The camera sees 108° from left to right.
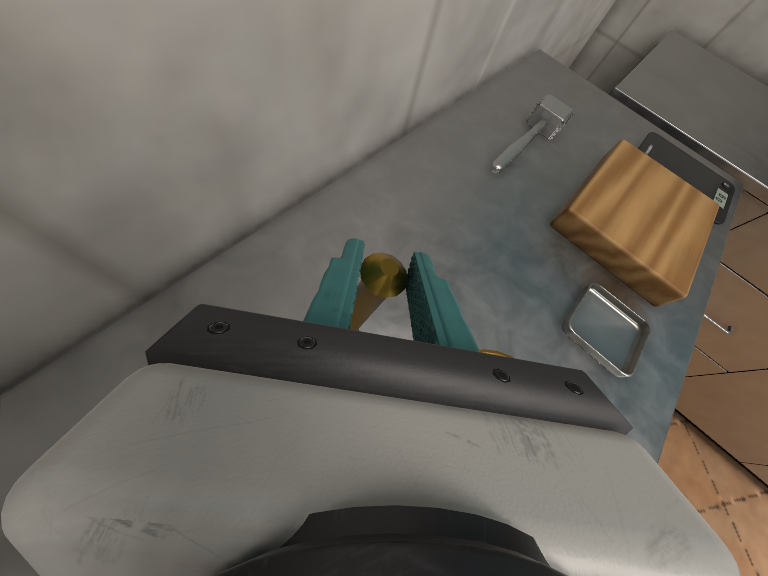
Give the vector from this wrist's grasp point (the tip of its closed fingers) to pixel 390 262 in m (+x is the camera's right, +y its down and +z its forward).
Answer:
(0.003, 0.001, -0.015)

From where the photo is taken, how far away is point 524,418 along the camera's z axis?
2.46 inches

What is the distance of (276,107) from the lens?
0.966 feet

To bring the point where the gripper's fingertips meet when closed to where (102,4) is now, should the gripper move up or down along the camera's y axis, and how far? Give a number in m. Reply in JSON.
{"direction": "up", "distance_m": 0.148}

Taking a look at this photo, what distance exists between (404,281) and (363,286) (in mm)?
26

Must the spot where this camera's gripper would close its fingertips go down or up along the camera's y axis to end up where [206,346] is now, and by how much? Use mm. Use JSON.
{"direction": "down", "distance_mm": 29}

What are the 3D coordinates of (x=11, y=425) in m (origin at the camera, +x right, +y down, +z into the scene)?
(-0.359, 0.133, 0.270)

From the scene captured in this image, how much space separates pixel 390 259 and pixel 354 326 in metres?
0.09

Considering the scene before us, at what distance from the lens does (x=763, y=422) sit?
1.07 meters

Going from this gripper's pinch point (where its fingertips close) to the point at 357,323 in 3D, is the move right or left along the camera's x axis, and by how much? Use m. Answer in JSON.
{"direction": "left", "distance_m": 0.023}

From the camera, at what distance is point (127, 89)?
0.646 ft

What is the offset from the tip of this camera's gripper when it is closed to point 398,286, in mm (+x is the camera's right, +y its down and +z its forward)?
(8, 16, -13)

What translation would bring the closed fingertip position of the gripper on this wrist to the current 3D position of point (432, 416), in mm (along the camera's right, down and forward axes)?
(9, 42, -129)

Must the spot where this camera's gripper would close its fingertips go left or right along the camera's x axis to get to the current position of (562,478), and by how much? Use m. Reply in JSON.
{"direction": "right", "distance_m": 0.031}

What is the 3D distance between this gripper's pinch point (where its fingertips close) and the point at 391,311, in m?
0.21

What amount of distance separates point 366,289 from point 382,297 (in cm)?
1.1

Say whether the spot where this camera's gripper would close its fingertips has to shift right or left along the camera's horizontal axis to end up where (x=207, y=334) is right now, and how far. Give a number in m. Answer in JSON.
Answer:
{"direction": "left", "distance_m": 0.041}

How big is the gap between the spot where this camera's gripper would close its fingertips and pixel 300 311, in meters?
0.21

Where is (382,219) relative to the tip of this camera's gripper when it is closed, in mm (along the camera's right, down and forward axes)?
(-3, -92, 260)

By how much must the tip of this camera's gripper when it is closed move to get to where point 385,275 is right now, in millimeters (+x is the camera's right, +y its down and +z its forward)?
(0, 9, -19)
